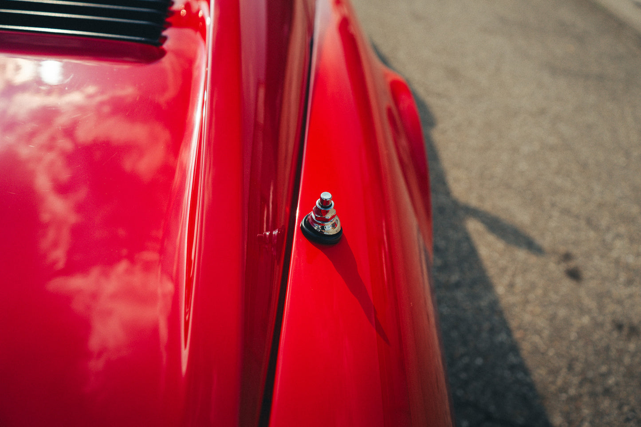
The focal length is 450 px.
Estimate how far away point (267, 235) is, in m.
0.355
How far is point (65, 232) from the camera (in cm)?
31.3
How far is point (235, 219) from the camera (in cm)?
33.7
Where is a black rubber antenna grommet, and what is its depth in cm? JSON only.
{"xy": [318, 235], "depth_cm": 36.0}
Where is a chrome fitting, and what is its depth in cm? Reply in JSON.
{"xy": [322, 222], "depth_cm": 35.5}
